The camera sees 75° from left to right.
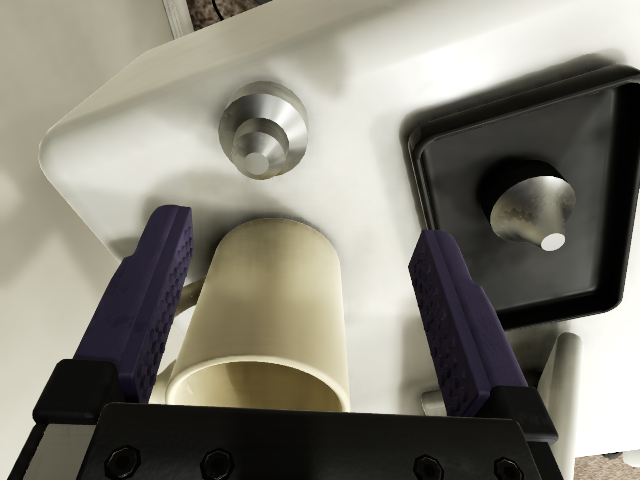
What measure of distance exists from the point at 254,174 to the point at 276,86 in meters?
0.044

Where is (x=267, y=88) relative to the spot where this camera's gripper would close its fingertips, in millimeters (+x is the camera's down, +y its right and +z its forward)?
(-65, -19, 49)

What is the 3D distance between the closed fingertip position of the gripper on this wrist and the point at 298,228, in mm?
96

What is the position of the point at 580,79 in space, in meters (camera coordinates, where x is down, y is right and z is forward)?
(-0.068, 0.110, 0.177)

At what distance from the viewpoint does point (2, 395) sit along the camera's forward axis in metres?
0.450

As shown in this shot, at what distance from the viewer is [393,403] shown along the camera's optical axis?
35.3 centimetres

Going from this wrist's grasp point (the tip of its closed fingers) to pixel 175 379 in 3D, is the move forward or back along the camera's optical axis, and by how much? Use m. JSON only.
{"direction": "forward", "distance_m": 0.036}

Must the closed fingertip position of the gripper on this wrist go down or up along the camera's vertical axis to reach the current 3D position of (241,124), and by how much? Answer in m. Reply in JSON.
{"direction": "up", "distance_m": 0.048}

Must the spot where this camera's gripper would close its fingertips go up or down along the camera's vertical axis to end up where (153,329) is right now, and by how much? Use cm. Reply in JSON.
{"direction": "down", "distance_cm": 2.0}

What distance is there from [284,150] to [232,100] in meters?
0.033

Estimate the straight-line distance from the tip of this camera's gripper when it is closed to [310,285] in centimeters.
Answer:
7.0

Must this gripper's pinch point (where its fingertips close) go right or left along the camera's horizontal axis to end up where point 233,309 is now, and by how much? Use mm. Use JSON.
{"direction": "left", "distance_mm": 33}

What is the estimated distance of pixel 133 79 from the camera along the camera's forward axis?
25.0 centimetres

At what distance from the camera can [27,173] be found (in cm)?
50.9

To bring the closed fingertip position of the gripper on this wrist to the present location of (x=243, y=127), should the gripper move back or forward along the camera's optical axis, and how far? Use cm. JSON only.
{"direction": "forward", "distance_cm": 4.2}

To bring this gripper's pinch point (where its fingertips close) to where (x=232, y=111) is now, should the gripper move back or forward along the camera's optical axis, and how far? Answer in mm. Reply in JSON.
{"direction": "forward", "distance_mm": 47}

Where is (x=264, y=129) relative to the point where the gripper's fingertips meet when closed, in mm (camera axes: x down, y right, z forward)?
(-44, -18, 38)

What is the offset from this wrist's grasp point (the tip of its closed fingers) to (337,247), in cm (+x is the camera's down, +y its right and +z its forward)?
(0.5, 1.4, 11.7)

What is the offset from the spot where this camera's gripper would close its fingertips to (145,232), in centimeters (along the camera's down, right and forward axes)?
(-0.1, -4.2, -2.1)

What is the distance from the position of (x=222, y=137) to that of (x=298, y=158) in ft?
0.115
